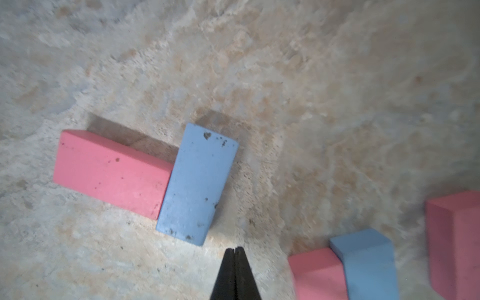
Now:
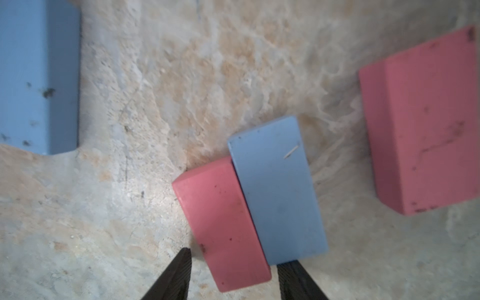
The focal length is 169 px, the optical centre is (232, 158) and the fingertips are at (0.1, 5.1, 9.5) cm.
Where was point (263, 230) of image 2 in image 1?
out of view
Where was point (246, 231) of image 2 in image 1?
out of view
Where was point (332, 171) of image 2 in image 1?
[399, 264]
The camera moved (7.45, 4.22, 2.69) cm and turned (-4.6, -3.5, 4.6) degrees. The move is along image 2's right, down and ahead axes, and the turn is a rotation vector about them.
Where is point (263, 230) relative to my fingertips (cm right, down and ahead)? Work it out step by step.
Same point in image 1: out of view, so can't triangulate
Depth: about 7.8 cm
Right of the camera: about 1.4 cm
Down from the camera: about 3.1 cm
Offset = (right, down, depth) - fingertips = (1.4, 3.1, 7.8) - (0.1, 5.1, 9.5) = (1.3, -2.0, -1.7) cm
Is that point where the fingertips would close? no
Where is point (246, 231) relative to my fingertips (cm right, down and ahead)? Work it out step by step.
Same point in image 1: out of view, so can't triangulate
Depth: about 7.9 cm
Right of the camera: about 0.7 cm
Down from the camera: about 3.2 cm
Offset = (right, down, depth) - fingertips = (0.7, 3.2, 7.9) - (0.1, 5.1, 9.5) = (0.6, -1.9, -1.6) cm
Is that point where the fingertips would close? no
